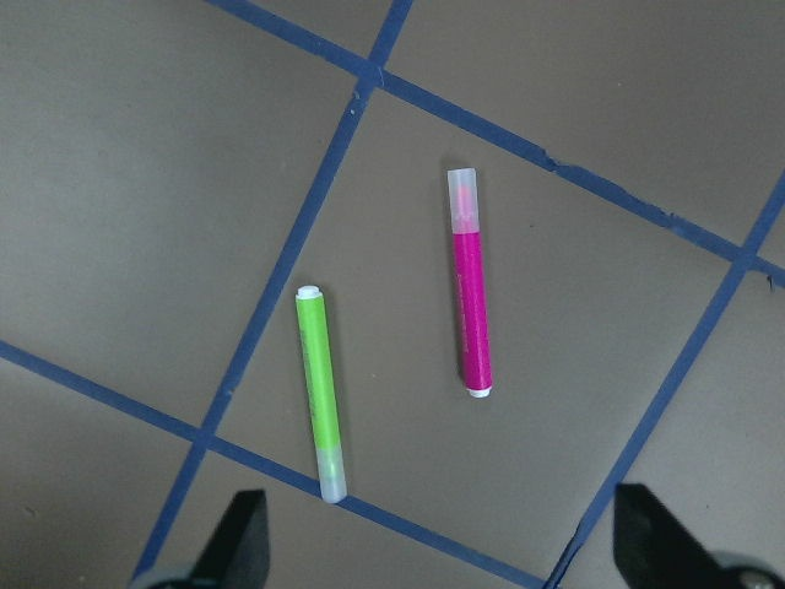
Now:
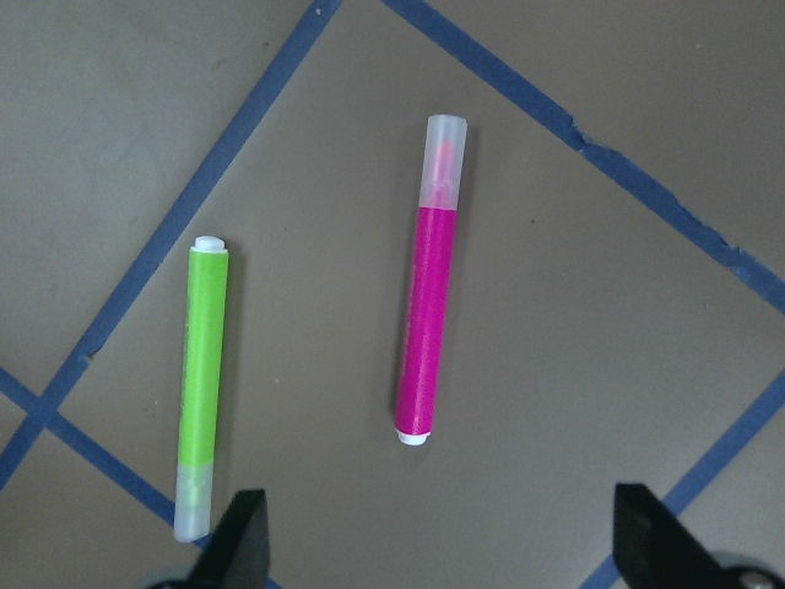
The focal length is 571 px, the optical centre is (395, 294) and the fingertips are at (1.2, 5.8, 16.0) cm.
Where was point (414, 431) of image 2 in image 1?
[482, 387]
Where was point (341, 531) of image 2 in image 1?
[440, 469]
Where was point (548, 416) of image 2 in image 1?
[568, 356]
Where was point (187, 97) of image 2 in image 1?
[269, 190]
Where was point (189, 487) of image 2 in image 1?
[329, 464]
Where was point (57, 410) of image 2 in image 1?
[214, 434]
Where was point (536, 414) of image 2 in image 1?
[560, 356]
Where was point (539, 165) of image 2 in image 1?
[528, 187]
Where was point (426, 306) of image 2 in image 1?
[473, 300]
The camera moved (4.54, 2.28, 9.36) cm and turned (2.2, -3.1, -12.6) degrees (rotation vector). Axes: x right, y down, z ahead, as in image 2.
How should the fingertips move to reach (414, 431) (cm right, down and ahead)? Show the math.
Same point in image 1: (482, 387)
Lens distortion: small
Corrected for the turn = (482, 387) rotated by (-2.2, 3.1, 12.6) degrees = (489, 431)
Shift in x = 489 - 414 = 75 px
Pixels from centre = 489 - 395 = 94 px
Depth = (focal length · move right - pixels from centre · move ahead) / shift = (571 · 4.54 - 94 · 9.36) / 75 = (2592.34 - 879.84) / 75 = 1712.5 / 75 = 22.8 cm
Right of the camera = (x - centre x) · depth / focal length = (414 - 395) · 22.8 / 571 = 0.8 cm
Down from the camera = (y - centre y) · depth / focal length = (431 - 294) · 22.8 / 571 = 5.5 cm
From the fingertips = (right, down, depth) - fingertips = (0.8, 5.5, 22.8) - (1.2, 5.8, 16.0) = (-0.4, -0.3, 6.8) cm
Between the fingers? no
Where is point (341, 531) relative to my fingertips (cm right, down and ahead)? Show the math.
Same point in image 1: (440, 469)
Lens distortion: small
Corrected for the turn = (440, 469) rotated by (-2.2, 3.1, 12.6) degrees = (429, 503)
Shift in x = 429 - 341 = 88 px
Pixels from centre = 429 - 395 = 34 px
Depth = (focal length · move right - pixels from centre · move ahead) / shift = (571 · 4.54 - 34 · 9.36) / 88 = (2592.34 - 318.24) / 88 = 2274.1 / 88 = 25.8 cm
Right of the camera = (x - centre x) · depth / focal length = (341 - 395) · 25.8 / 571 = -2.4 cm
Down from the camera = (y - centre y) · depth / focal length = (531 - 294) · 25.8 / 571 = 10.7 cm
From the fingertips = (right, down, depth) - fingertips = (-2.4, 10.7, 25.8) - (1.2, 5.8, 16.0) = (-3.6, 4.9, 9.8) cm
Between the fingers? no
